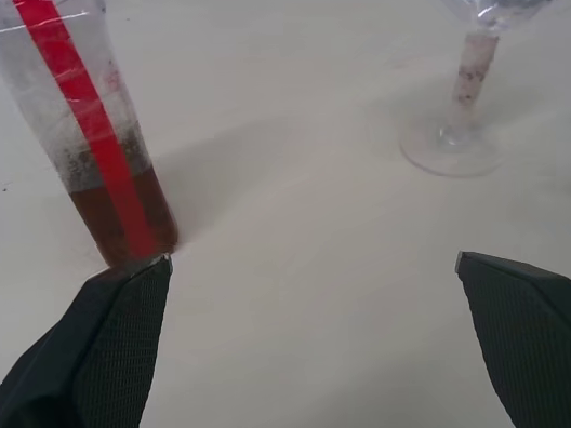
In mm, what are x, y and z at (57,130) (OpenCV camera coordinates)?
(-92, -34, 171)

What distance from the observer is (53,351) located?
2.37 inches

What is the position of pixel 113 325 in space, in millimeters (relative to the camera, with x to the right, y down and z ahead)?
(-28, 18, 68)

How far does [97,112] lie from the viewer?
172mm

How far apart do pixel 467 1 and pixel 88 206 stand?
0.209m

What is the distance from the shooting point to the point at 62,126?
0.560 feet

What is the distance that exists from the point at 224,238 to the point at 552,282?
18.5 cm

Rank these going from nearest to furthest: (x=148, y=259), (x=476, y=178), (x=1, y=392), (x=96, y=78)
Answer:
(x=1, y=392)
(x=148, y=259)
(x=96, y=78)
(x=476, y=178)

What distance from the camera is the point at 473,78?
0.252 meters

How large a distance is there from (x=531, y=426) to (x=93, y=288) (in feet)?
0.265

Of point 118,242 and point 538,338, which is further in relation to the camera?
point 118,242

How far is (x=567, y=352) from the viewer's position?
0.066 meters

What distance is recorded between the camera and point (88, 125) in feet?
0.570

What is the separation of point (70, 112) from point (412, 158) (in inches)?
8.08

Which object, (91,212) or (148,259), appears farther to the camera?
(91,212)

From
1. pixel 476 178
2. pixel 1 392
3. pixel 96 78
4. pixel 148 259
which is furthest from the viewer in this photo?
pixel 476 178

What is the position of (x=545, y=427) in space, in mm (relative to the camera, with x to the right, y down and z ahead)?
(44, 36, 70)

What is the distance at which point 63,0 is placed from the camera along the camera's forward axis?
0.150m

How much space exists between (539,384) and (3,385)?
8.5cm

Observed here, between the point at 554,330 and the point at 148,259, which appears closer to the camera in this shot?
the point at 554,330

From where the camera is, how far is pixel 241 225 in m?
0.249

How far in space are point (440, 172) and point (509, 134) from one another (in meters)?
0.066

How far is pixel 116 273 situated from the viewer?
0.267 feet
